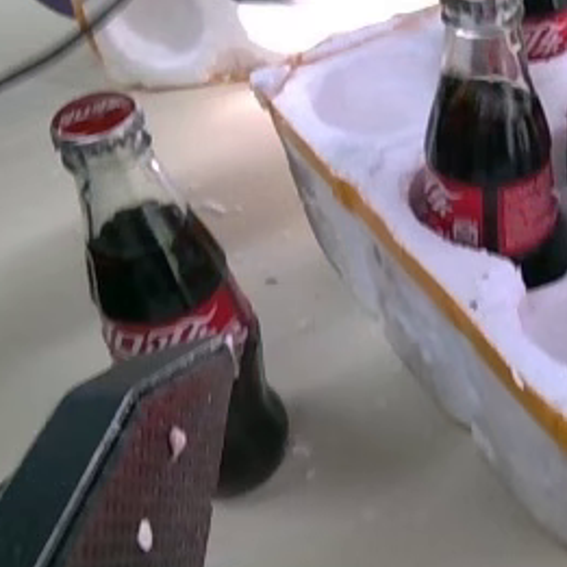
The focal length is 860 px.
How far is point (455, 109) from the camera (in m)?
0.307
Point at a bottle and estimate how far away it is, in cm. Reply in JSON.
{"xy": [166, 292], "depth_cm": 28.9}
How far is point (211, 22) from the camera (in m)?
0.546
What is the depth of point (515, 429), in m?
0.300
